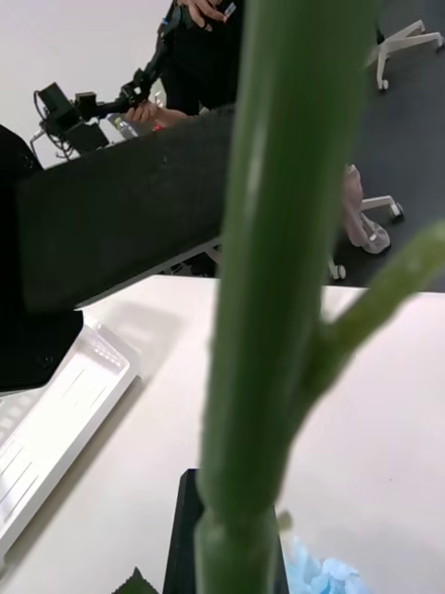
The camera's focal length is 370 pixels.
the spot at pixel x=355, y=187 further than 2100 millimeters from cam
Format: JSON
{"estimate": false}
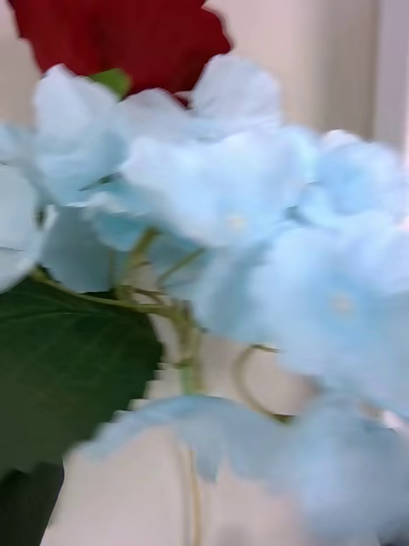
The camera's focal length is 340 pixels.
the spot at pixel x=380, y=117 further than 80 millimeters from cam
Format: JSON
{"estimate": true}
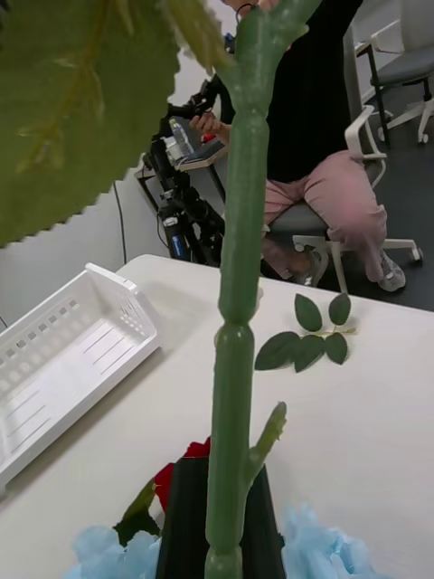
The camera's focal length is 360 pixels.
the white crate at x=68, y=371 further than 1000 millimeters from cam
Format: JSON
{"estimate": false}
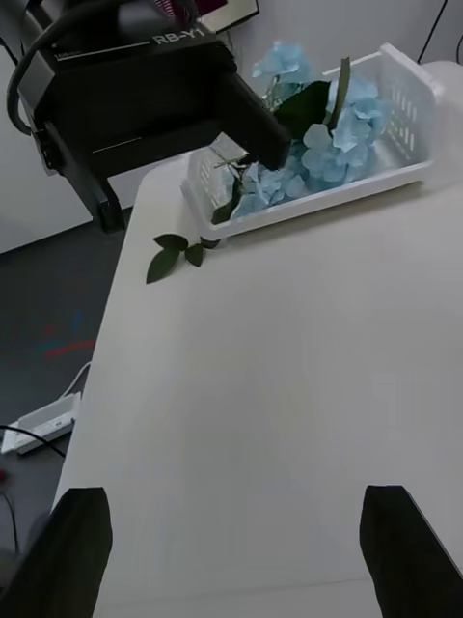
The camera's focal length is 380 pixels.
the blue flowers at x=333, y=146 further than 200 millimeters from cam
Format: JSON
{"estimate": true}
